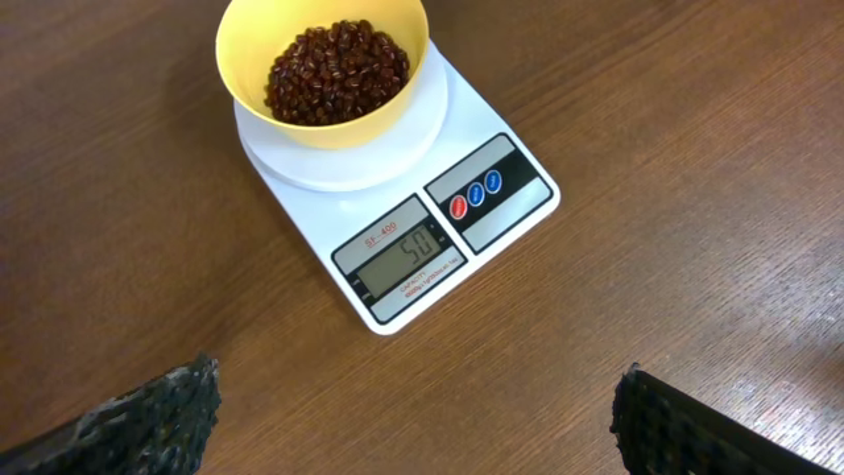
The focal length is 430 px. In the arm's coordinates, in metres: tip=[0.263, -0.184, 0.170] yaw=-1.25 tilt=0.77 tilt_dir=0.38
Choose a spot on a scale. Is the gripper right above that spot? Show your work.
Scale: at (517, 213)
Spot straight below the gripper: (435, 383)
Gap right in the picture ≈ 0.053 m
Gap up in the picture ≈ 0.106 m
Picture right, in the arm's axes = (cos(yaw), sin(yaw)) = (cos(-1.25), sin(-1.25)) = (0.315, -0.949)
Picture up, in the arm's axes = (-sin(yaw), cos(yaw)) = (0.949, 0.315)
Move = gap right × picture right + gap up × picture up = 0.053 × (0.315, -0.949) + 0.106 × (0.949, 0.315) = (0.117, -0.017) m
Target = tip + move = (0.263, -0.184) + (0.117, -0.017) = (0.380, -0.201) m
Length of the move = √(0.117² + (-0.017)²) = 0.118 m
Lined up (within 0.02 m)? 0.118 ≥ 0.02, so no
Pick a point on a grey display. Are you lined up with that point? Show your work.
Grey display: at (412, 255)
Spot straight below the gripper: (435, 383)
Gap right in the picture ≈ -0.015 m
Gap up in the picture ≈ 0.077 m
Picture right, in the arm's axes = (cos(yaw), sin(yaw)) = (cos(-1.25), sin(-1.25)) = (0.315, -0.949)
Picture up, in the arm's axes = (-sin(yaw), cos(yaw)) = (0.949, 0.315)
Move = gap right × picture right + gap up × picture up = -0.015 × (0.315, -0.949) + 0.077 × (0.949, 0.315) = (0.068, 0.038) m
Target = tip + move = (0.263, -0.184) + (0.068, 0.038) = (0.331, -0.146) m
Length of the move = √(0.068² + 0.038²) = 0.078 m
Lined up (within 0.02 m)? 0.078 ≥ 0.02, so no
